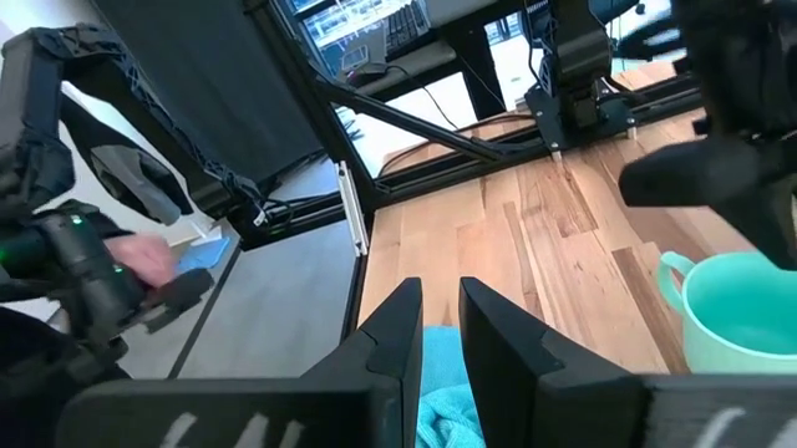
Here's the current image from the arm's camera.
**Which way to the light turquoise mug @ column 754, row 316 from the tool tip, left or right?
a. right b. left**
a. right

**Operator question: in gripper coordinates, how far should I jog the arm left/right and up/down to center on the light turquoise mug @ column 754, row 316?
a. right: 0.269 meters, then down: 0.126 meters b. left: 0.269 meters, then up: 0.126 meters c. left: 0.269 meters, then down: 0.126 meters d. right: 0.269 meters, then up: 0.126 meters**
a. right: 0.269 meters, then down: 0.126 meters

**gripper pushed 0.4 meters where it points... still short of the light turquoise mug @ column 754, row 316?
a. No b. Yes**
a. No

